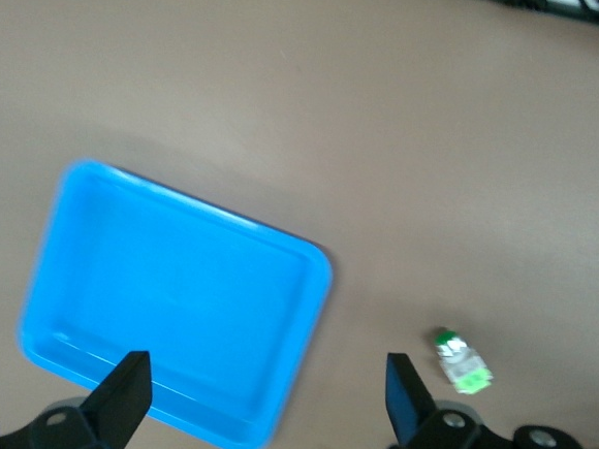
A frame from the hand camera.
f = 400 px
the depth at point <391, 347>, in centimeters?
approximately 46.4 cm
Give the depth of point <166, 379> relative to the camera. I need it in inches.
approximately 19.5 in
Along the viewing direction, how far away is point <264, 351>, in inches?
approximately 18.8 in
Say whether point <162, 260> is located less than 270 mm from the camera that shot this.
no
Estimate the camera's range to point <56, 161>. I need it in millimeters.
approximately 492 mm
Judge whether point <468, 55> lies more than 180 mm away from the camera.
yes
